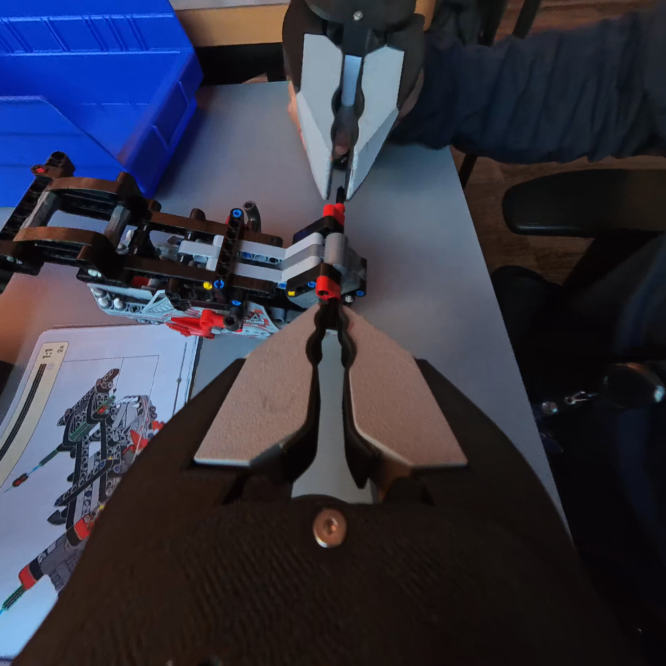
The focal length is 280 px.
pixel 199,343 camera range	8.5 in
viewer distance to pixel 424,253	9.5 in
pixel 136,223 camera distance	6.1 in
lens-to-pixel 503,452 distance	2.6 in
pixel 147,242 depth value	6.0 in
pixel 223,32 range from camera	12.9 in
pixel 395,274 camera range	9.2 in
